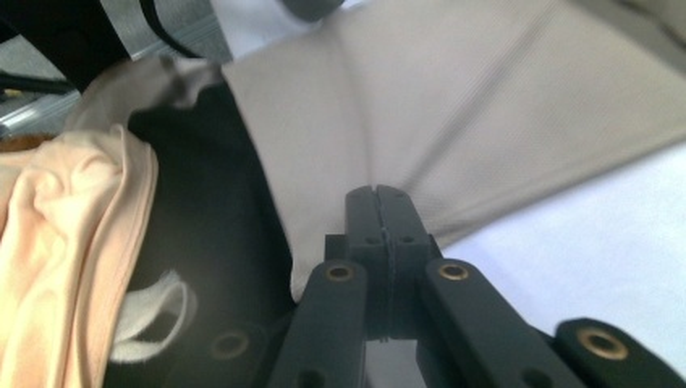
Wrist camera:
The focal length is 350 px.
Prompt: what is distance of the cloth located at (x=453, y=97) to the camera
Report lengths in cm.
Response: It's about 12.1 cm away.

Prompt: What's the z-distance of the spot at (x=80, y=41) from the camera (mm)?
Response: Its depth is about 330 mm.

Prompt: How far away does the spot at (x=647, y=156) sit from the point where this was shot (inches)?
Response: 3.7 in.

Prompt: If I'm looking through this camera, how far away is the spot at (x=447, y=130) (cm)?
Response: Roughly 11.6 cm.

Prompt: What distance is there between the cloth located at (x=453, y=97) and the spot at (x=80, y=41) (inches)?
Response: My estimate is 14.6 in.

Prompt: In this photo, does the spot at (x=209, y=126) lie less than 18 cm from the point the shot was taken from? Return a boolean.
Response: false

